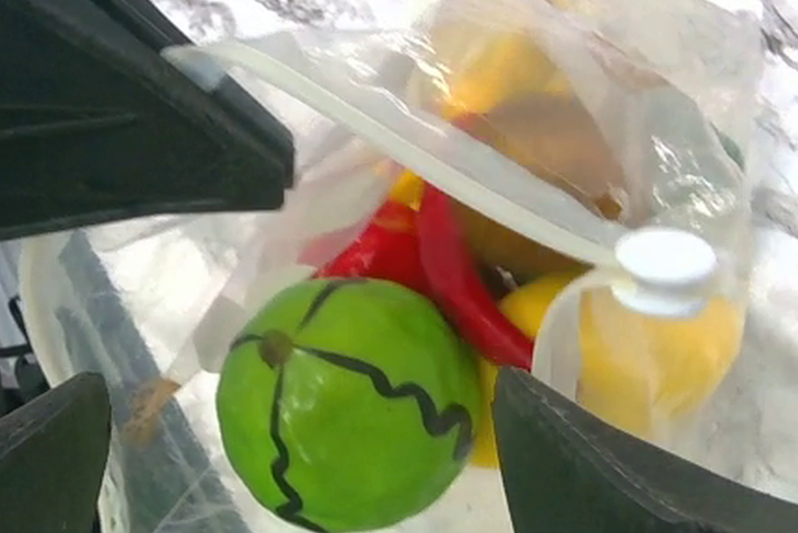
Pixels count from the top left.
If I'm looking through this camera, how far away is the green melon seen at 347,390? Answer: Roughly 19.2 cm.
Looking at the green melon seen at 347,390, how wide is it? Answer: It measures about 7.5 cm.
